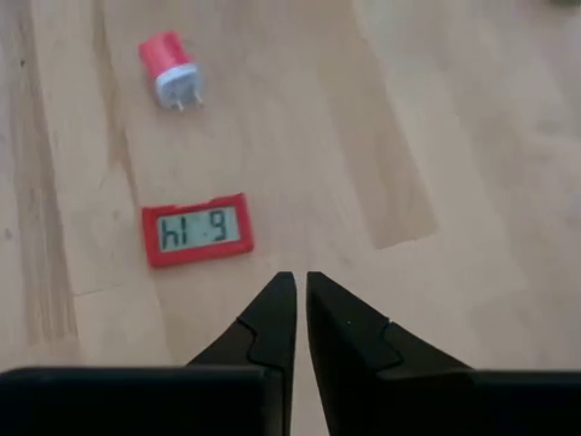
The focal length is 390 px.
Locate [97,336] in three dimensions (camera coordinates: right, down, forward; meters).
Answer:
(-0.109, 0.067, 0.213)

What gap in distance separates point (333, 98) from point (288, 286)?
0.714 feet

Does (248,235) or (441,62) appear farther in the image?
(441,62)

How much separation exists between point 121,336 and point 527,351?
0.249m

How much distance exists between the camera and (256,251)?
244 millimetres

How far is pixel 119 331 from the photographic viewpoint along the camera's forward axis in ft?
0.708

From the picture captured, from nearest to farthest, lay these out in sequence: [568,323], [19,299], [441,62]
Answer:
[19,299] < [568,323] < [441,62]

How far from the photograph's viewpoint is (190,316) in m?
0.225

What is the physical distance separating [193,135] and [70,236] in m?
0.099

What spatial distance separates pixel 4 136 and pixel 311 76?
0.209 m

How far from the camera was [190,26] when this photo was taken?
28.1cm

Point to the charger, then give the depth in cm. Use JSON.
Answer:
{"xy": [168, 67], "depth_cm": 23.6}

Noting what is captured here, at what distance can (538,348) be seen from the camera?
260mm

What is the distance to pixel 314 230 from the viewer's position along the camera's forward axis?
0.836ft

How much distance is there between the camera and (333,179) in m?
0.267

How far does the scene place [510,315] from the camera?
26.3cm

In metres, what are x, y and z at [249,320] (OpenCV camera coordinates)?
(-0.008, 0.020, 0.075)

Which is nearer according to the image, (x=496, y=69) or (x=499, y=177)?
(x=499, y=177)

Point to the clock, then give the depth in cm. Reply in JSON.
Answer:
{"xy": [199, 230], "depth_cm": 22.9}
